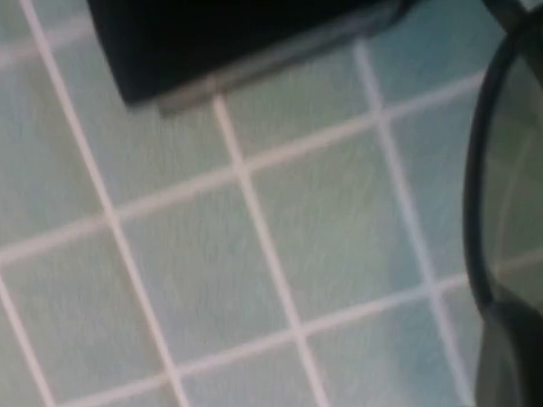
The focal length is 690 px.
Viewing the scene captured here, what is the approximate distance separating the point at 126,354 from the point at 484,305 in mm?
115

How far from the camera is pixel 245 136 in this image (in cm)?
21.3

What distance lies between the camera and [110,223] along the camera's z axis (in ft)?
0.722

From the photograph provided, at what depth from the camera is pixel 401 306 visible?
217 mm

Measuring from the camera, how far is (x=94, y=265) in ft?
0.730

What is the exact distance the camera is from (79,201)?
0.220 meters

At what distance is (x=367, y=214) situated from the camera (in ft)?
0.701

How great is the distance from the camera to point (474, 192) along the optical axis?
204mm

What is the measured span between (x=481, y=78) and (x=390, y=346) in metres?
0.087

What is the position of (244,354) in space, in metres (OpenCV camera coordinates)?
(-0.009, 0.049, 0.223)

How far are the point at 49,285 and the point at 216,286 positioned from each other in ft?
0.176

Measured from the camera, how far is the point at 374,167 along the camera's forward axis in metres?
0.211

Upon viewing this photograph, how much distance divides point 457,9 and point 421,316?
93 mm

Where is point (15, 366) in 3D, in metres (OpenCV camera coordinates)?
(-0.084, 0.054, 0.229)
